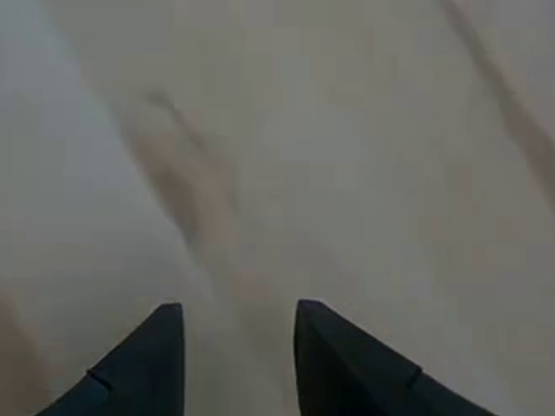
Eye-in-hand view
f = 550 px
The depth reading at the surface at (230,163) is 13.1 cm.
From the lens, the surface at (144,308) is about 12.1 cm away.
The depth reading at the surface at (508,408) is 13.9 cm.
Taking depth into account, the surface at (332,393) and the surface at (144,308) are 5.4 cm apart.
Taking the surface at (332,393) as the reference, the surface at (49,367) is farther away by 3.2 cm.
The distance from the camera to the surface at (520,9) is 15.6 cm.
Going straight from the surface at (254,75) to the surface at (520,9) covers 7.3 cm.
